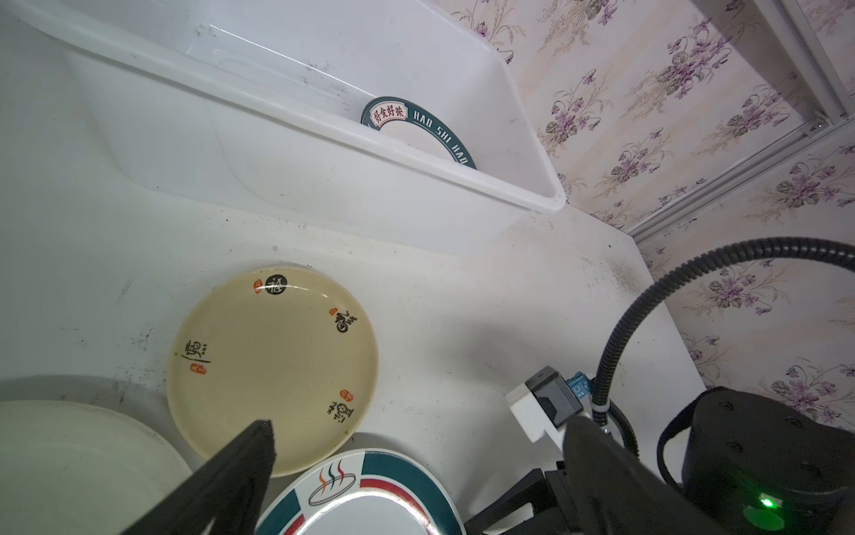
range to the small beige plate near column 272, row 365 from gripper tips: 18.9 cm
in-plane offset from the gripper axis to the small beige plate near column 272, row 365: left by 12.0 cm and down by 8.8 cm
